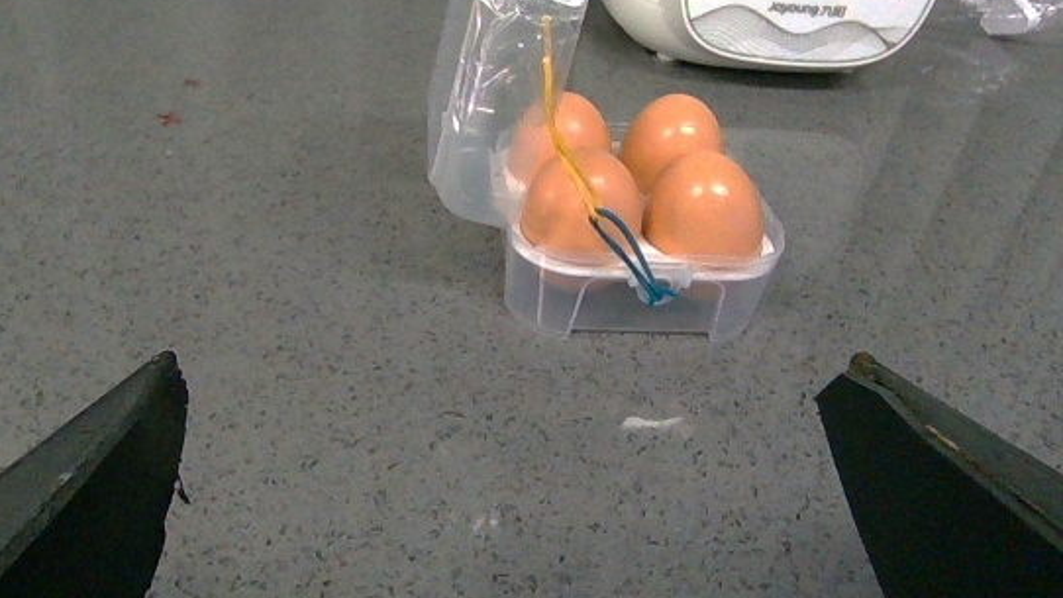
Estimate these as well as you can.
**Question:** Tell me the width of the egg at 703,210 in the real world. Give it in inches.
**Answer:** 1.6

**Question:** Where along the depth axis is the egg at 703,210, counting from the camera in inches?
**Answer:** 10.5

